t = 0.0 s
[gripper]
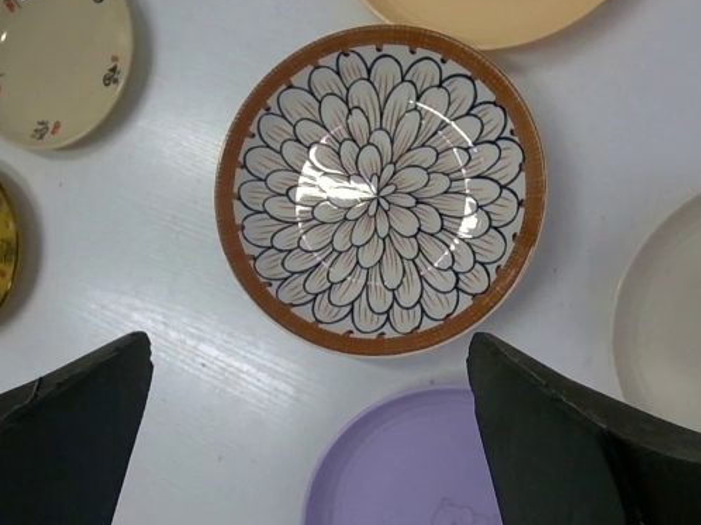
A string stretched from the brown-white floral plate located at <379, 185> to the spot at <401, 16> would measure 0.112 m.
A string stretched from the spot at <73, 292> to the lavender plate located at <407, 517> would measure 0.297 m.
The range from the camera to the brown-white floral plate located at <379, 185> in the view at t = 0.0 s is 0.368 m.
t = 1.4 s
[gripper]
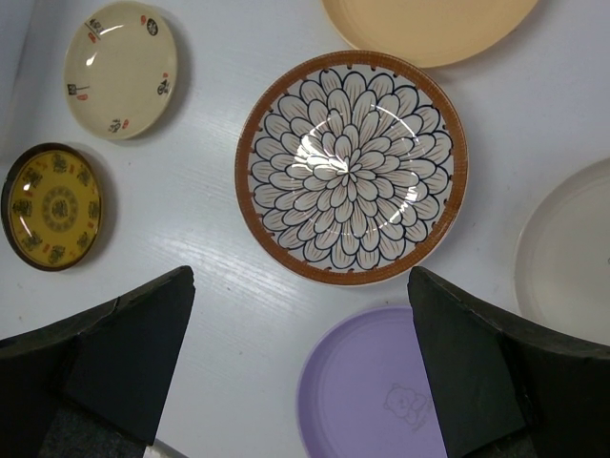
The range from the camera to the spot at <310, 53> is 0.367 m.
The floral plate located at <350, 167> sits 0.351 m from the camera.
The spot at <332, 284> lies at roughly 0.332 m from the camera.
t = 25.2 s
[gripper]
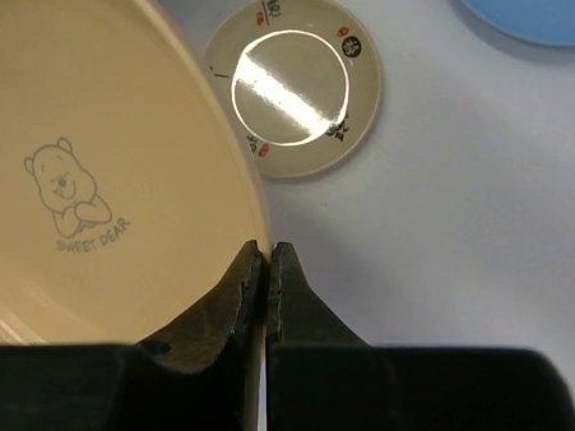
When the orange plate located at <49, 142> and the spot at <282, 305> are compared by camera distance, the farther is the orange plate located at <49, 142>.
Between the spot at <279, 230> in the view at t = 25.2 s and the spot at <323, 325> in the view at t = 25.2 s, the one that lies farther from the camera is the spot at <279, 230> in the view at t = 25.2 s.
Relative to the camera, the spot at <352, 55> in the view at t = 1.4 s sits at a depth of 0.325 m.
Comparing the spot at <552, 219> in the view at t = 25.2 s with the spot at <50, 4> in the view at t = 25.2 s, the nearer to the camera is the spot at <50, 4> in the view at t = 25.2 s.
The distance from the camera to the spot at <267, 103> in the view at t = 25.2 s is 0.411 m.
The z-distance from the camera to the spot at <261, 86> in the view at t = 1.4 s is 0.381 m.
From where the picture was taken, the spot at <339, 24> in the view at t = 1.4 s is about 0.346 m away.
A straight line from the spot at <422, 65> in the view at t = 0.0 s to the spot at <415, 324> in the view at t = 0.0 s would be 0.162 m long.
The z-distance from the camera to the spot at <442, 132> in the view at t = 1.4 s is 0.313 m.
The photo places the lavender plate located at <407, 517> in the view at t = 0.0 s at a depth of 0.360 m.
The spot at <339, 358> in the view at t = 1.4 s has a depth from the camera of 0.357 m.
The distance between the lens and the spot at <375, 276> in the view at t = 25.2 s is 0.401 m.
